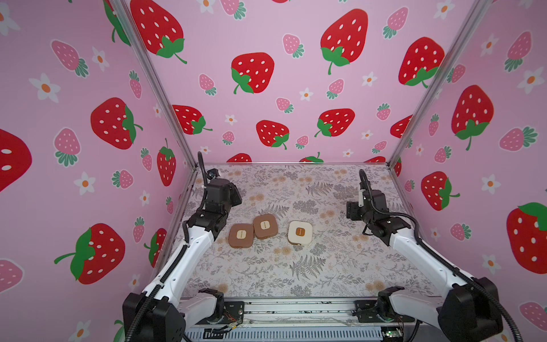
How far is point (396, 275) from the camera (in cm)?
83.9
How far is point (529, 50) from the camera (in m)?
0.566
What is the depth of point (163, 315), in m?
0.376
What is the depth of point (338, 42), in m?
0.794
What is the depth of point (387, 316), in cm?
67.6
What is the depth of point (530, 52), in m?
0.565
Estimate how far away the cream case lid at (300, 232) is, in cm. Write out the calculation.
Opposite edges: (287, 232), (312, 232)
True size ≈ 11.3 cm
Size in the image = 312 - 287 = 25 px
Focal length ≈ 210 px
Depth = focal length × true size / size in the image = 210 × 11.3 / 25 = 94.9 cm
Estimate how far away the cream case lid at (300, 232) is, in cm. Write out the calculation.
Opposite edges: (300, 221), (300, 244)
True size ≈ 10.5 cm
Size in the image = 244 - 221 = 23 px
Depth = focal length × true size / size in the image = 210 × 10.5 / 23 = 95.9 cm
